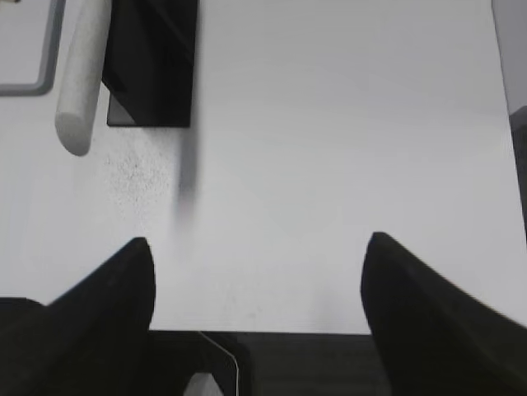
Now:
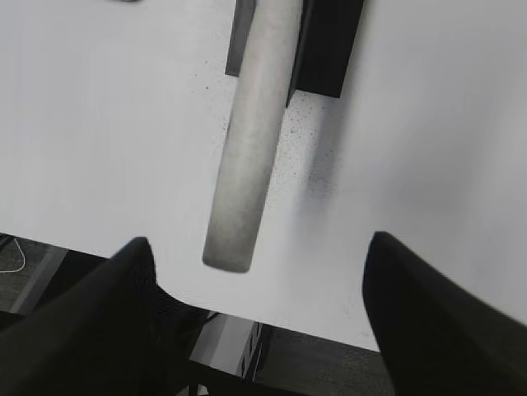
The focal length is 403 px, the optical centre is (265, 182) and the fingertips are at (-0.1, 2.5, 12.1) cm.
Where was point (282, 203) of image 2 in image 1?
[161, 208]
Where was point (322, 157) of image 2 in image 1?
[186, 170]
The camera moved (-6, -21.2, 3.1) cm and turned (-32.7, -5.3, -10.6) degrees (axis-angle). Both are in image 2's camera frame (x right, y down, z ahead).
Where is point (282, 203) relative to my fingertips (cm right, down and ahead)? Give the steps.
Same point in image 1: (161, 208)
Lens distortion: small
With the camera's turn undone = (161, 208) rotated by (32.7, 5.3, 10.6) degrees = (208, -58)
Shift in y = -58 - 203 = -261 px
Pixels from centre = -58 - 182 = -240 px
Depth = (focal length * move down - pixels from centre * move ahead) / shift = (403 * (-21.2) - (-240) * 3.1) / (-261) = (-8543.6 - (-744)) / (-261) = -7799.6 / (-261) = 29.9 cm
Right of the camera = (x - centre x) * depth / focal length = (282 - 265) * 29.9 / 403 = 1.3 cm
Down from the camera = (y - centre y) * depth / focal length = (203 - 182) * 29.9 / 403 = 1.6 cm
From the fingertips = (right, down, depth) - fingertips = (1.3, 1.6, 29.9) - (-0.1, 2.5, 12.1) = (1.4, -0.9, 17.8) cm
If I closed now, would that point be between the fingertips? no
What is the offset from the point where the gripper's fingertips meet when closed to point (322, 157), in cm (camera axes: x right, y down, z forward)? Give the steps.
Same point in image 1: (186, 170)
Lens distortion: small
With the camera's turn undone = (186, 170) rotated by (32.7, 5.3, 10.6) degrees = (241, -106)
Shift in y = -106 - 157 = -263 px
Pixels from centre = -106 - 182 = -288 px
Depth = (focal length * move down - pixels from centre * move ahead) / shift = (403 * (-21.2) - (-288) * 3.1) / (-263) = (-8543.6 - (-892.8)) / (-263) = -7650.8 / (-263) = 29.1 cm
Right of the camera = (x - centre x) * depth / focal length = (322 - 265) * 29.1 / 403 = 4.1 cm
Down from the camera = (y - centre y) * depth / focal length = (157 - 182) * 29.1 / 403 = -1.8 cm
From the fingertips = (right, down, depth) - fingertips = (4.1, -1.8, 29.1) - (-0.1, 2.5, 12.1) = (4.2, -4.3, 17.0) cm
If I closed now, would that point be between the fingertips? no
